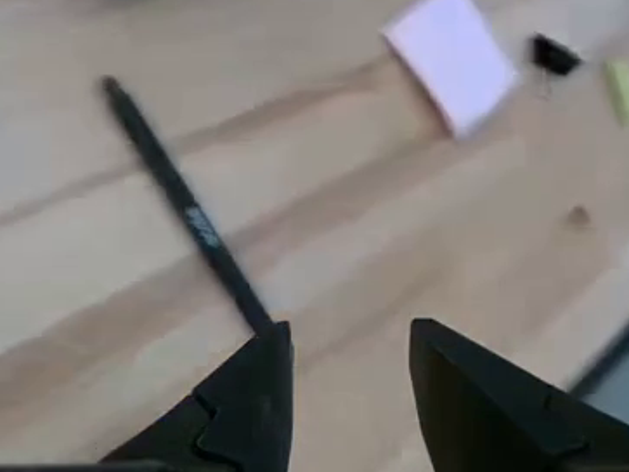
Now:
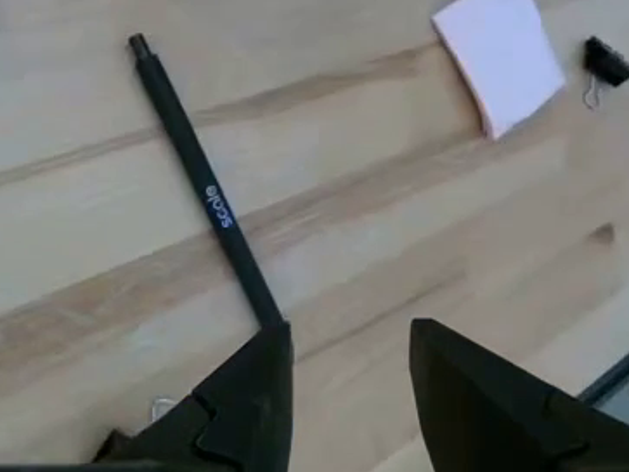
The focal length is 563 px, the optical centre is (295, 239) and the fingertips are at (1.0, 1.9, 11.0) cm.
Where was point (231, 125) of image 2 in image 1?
[206, 150]
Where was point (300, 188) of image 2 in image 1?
[280, 201]
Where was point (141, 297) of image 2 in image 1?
[139, 322]
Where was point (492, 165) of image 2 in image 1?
[460, 162]
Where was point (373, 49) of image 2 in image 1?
[331, 66]
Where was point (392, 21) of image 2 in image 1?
[345, 39]
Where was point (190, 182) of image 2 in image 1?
[173, 207]
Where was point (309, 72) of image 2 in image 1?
[273, 93]
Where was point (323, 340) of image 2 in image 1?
[320, 347]
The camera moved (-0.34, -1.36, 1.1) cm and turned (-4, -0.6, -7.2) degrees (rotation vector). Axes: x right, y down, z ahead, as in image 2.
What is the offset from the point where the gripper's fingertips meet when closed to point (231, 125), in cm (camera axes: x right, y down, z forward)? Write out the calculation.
In image 1: (206, 150)
Lens distortion: small
Corrected for the turn = (206, 150) rotated by (4, 0.6, 7.2) degrees = (225, 99)
Parallax in y = 99 - 125 = -26 px
Pixels from centre = 99 - 239 = -140 px
Depth = (focal length * move down - pixels from centre * move ahead) / parallax = (563 * (-1.36) - (-140) * 1.1) / (-26) = (-765.68 - (-154)) / (-26) = -611.68 / (-26) = 23.5 cm
Right of the camera = (x - centre x) * depth / focal length = (231 - 295) * 23.5 / 563 = -2.7 cm
Down from the camera = (y - centre y) * depth / focal length = (125 - 239) * 23.5 / 563 = -4.8 cm
Offset = (right, down, depth) - fingertips = (-2.7, -4.8, 23.5) - (1.0, 1.9, 11.0) = (-3.7, -6.7, 12.5) cm
Between the fingers? no
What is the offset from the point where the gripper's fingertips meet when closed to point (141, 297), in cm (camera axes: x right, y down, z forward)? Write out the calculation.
In image 1: (139, 322)
Lens distortion: small
Corrected for the turn = (139, 322) rotated by (4, 0.6, 7.2) degrees = (140, 263)
Parallax in y = 263 - 297 = -34 px
Pixels from centre = 263 - 239 = 24 px
Depth = (focal length * move down - pixels from centre * move ahead) / parallax = (563 * (-1.36) - 24 * 1.1) / (-34) = (-765.68 - 26.4) / (-34) = -792.08 / (-34) = 23.3 cm
Right of the camera = (x - centre x) * depth / focal length = (141 - 295) * 23.3 / 563 = -6.4 cm
Down from the camera = (y - centre y) * depth / focal length = (297 - 239) * 23.3 / 563 = 2.4 cm
Offset = (right, down, depth) - fingertips = (-6.4, 2.4, 23.3) - (1.0, 1.9, 11.0) = (-7.4, 0.5, 12.3) cm
Between the fingers? no
